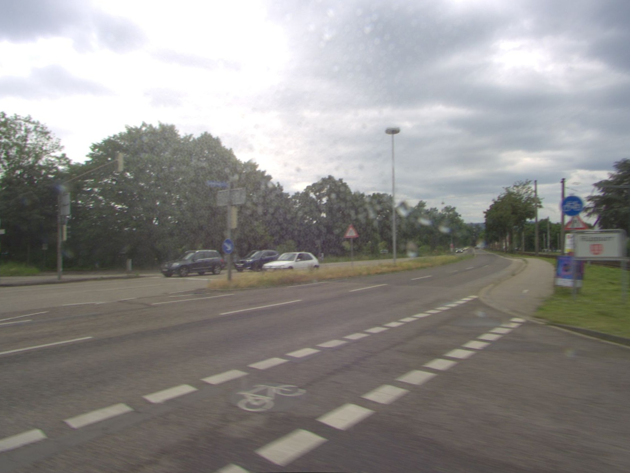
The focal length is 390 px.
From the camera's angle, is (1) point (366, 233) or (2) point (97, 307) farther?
(1) point (366, 233)

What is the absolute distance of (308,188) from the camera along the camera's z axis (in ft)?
212

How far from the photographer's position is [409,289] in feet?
44.5

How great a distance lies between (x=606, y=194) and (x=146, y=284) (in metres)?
87.2

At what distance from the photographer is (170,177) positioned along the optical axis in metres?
36.6

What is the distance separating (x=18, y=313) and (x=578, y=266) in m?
14.5

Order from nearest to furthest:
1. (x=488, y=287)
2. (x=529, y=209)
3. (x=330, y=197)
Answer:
1. (x=488, y=287)
2. (x=330, y=197)
3. (x=529, y=209)

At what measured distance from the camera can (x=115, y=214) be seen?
111ft

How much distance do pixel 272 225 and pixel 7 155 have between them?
90.7ft

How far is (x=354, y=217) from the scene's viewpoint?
200 feet

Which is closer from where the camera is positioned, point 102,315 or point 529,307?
point 102,315

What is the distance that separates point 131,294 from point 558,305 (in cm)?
1215

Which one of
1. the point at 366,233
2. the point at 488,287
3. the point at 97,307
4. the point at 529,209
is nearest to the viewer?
the point at 97,307

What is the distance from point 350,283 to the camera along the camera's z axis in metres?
16.2

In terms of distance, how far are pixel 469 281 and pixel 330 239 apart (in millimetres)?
56706

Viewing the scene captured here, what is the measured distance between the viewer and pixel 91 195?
111ft

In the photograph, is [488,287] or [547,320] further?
[488,287]

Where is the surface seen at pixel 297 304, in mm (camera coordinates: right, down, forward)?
(-456, 1700, 10006)

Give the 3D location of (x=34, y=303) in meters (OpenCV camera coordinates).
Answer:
(-7.70, 1.77, 10.31)

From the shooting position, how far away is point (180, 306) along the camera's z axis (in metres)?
9.65

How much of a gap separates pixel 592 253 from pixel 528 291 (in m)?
3.13

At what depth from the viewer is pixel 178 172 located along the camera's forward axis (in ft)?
119

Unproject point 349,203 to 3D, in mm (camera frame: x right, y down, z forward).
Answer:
(5559, -5122, 63741)
